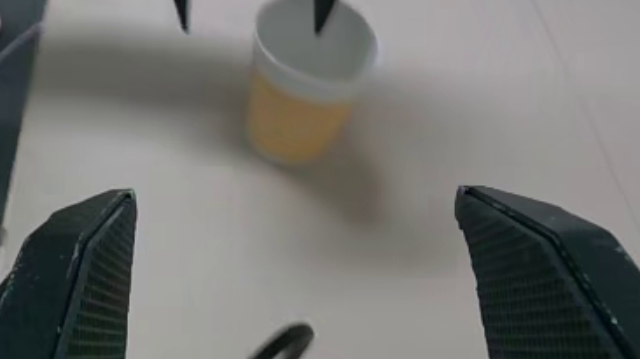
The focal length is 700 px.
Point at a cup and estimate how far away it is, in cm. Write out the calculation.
Position in the image: (299, 77)
Opposite edges: (252, 74), (360, 84)
Span in the image = sqrt((360 - 252)**2 + (84 - 74)**2) = 108 px
Physical span ~ 5.9 cm
Depth = focal length * physical span / span in the image = 700 * 5.9 / 108 = 38.2 cm
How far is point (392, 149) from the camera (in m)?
0.448
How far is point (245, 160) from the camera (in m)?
0.422
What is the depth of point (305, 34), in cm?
40.7
